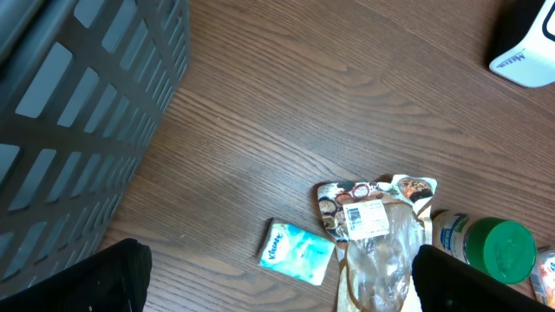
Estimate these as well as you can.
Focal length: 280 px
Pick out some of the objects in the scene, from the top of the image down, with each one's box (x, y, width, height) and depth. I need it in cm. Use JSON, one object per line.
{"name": "gray plastic basket", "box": [0, 0, 190, 298], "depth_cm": 12.8}
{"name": "plastic food bag", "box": [317, 175, 120, 137], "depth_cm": 31.7}
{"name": "jar with green lid", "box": [433, 211, 104, 73], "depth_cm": 29.1}
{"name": "small packaged item", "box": [258, 219, 76, 67], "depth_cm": 30.8}

